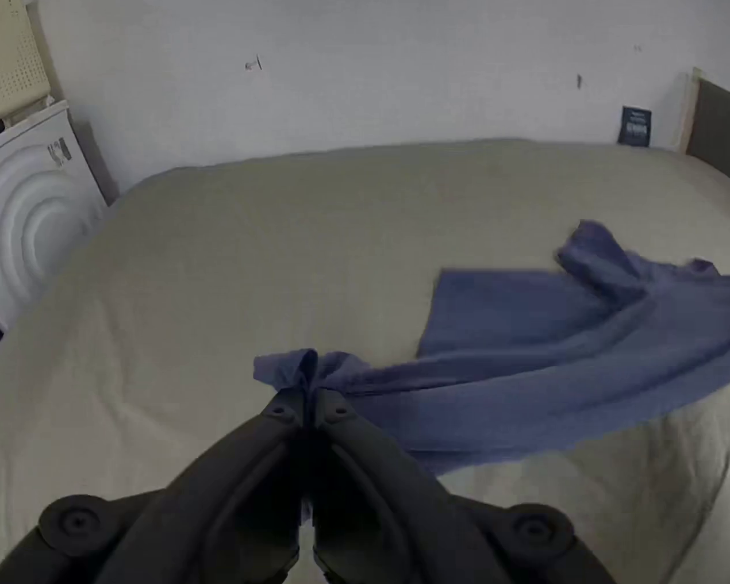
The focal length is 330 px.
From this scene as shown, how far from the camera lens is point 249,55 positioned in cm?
69.6

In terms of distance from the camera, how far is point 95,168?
33.63 inches

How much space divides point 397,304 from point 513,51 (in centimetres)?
87.6

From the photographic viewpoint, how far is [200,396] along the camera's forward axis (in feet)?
1.04

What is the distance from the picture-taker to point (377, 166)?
72.6 centimetres

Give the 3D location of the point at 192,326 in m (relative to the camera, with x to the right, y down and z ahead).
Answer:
(-0.224, 0.050, 0.388)

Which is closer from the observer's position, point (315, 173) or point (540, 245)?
point (540, 245)

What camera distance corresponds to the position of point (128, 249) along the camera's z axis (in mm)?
530

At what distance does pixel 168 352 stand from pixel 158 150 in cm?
85.5

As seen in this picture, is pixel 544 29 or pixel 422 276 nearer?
pixel 422 276

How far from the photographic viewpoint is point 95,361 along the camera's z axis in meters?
0.34

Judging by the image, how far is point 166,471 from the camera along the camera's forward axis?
25.4cm

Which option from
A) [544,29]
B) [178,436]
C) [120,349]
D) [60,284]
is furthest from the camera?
[544,29]

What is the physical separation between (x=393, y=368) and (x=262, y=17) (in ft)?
2.95

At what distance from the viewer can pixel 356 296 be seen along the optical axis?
0.42 metres

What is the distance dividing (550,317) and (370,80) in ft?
2.54

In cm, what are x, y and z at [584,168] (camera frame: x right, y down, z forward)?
(57.5, -29.0, 68.1)

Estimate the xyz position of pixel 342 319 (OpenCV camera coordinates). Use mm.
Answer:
(-27, 34, 391)

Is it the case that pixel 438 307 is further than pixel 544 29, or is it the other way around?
pixel 544 29

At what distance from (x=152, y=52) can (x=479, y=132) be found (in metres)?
1.03

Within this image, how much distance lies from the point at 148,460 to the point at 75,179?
0.93 m

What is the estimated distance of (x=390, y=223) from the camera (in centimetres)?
53.7

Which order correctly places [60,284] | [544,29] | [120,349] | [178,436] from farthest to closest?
[544,29] → [60,284] → [120,349] → [178,436]
